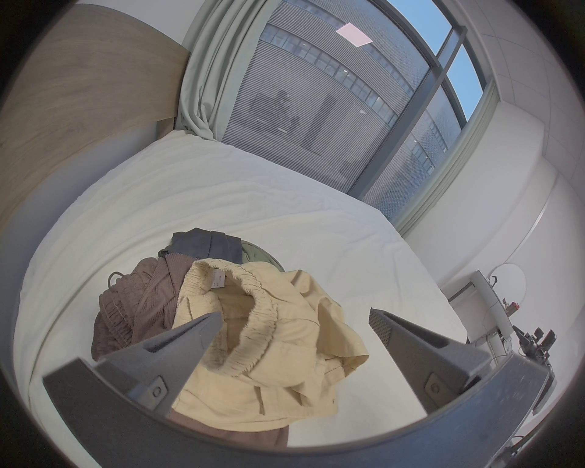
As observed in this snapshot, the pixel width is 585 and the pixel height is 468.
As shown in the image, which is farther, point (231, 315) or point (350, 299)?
point (350, 299)

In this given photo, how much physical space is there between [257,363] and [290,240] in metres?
0.373

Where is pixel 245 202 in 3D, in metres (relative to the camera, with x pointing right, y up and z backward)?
(-0.156, 0.107, -0.504)

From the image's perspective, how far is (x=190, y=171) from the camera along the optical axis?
483 mm

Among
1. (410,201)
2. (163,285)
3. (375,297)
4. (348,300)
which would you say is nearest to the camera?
(163,285)

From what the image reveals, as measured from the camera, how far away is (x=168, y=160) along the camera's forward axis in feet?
1.519

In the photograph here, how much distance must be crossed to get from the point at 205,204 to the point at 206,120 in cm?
70.9

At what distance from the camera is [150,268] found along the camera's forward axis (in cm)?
18.9

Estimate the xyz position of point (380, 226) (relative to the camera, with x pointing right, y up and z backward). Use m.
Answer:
(0.677, 0.066, -1.131)

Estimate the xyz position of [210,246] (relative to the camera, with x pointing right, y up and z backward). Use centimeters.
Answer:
(-15.3, -2.1, -27.5)

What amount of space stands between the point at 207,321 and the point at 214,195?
0.455 meters

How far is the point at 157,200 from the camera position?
323mm

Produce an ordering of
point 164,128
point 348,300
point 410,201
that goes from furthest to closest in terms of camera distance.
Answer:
1. point 410,201
2. point 164,128
3. point 348,300

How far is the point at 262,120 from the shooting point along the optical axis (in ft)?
3.100

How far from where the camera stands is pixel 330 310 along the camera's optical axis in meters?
0.247

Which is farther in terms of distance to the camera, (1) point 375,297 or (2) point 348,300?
(1) point 375,297

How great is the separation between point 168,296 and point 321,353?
0.852ft

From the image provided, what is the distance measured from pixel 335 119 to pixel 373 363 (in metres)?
1.422

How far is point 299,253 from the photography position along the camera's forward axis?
1.497 ft

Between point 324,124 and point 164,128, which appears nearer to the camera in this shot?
point 164,128

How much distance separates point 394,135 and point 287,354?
1701mm

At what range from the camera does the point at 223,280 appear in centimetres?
23.9

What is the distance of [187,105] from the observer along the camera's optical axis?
1.907 feet
